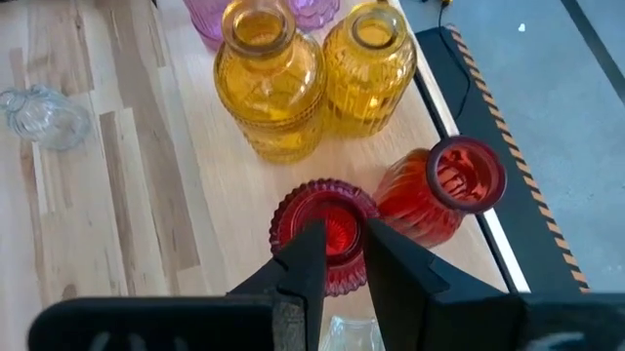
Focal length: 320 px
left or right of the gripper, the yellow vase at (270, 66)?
left
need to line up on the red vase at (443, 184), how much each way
right by 0.047 m and up by 0.001 m
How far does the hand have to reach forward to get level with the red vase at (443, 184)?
0.039 m
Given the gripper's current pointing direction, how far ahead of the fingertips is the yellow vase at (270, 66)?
0.068 m
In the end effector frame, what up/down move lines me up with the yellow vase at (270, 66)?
up by 0.052 m
